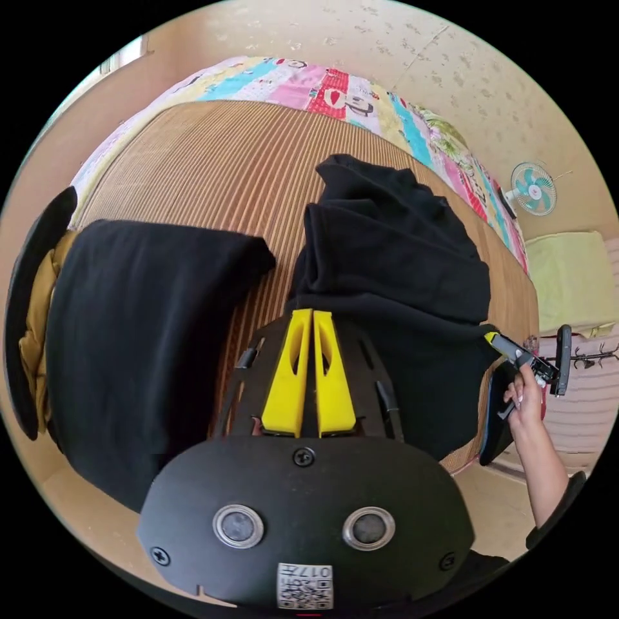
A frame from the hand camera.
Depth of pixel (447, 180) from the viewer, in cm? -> Approx. 47.7 centimetres
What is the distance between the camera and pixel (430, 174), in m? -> Approx. 0.437 metres
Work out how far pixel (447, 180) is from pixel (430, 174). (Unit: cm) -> Approx. 13.8 centimetres
